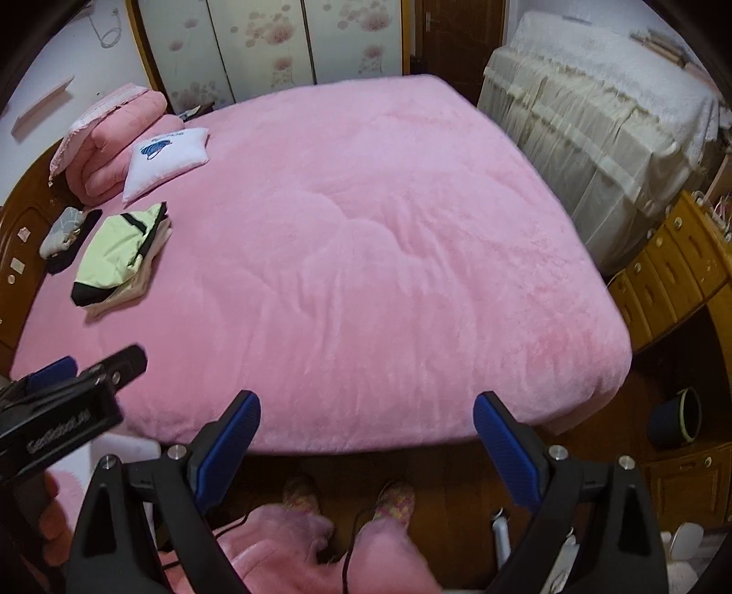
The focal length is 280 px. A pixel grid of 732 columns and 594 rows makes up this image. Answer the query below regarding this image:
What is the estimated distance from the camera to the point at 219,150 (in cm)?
86.3

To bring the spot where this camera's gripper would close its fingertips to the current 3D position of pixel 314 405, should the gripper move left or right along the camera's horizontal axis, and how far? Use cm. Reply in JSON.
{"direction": "left", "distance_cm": 8.1}

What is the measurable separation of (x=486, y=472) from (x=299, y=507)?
0.611 meters

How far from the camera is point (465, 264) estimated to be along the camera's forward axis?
19.64 inches

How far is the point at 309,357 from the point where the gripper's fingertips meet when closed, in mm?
321

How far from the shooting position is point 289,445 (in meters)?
0.411

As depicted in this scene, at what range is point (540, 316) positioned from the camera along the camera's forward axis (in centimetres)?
43.4

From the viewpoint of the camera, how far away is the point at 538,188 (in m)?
0.591

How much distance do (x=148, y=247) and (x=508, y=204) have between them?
2.865ft

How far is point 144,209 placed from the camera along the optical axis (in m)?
0.718

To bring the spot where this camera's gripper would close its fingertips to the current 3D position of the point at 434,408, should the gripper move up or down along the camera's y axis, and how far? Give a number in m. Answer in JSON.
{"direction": "down", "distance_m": 0.106}

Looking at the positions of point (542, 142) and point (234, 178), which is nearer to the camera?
point (234, 178)

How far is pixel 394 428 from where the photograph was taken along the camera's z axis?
401 mm

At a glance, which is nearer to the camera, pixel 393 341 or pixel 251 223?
pixel 393 341

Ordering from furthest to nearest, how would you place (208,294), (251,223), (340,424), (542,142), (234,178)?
1. (542,142)
2. (234,178)
3. (251,223)
4. (208,294)
5. (340,424)

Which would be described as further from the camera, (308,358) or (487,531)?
(487,531)

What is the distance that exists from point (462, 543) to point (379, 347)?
788 millimetres

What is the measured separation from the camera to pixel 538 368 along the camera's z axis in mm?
400

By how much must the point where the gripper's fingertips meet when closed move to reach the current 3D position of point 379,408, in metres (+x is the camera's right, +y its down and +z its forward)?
(0.016, 0.102, 0.272)

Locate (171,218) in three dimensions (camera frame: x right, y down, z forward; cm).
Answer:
(-59.7, -29.2, 66.7)

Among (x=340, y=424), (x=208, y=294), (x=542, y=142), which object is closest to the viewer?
(x=340, y=424)

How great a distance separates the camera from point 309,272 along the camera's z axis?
51.3 centimetres

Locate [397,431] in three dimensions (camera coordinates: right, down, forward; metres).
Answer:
(0.045, 0.177, 0.401)

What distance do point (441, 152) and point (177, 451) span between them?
849mm

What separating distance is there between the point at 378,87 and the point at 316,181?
88.4 cm

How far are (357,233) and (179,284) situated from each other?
0.418 metres

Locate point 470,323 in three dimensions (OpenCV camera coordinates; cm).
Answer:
(17.0, 1.4, 44.4)
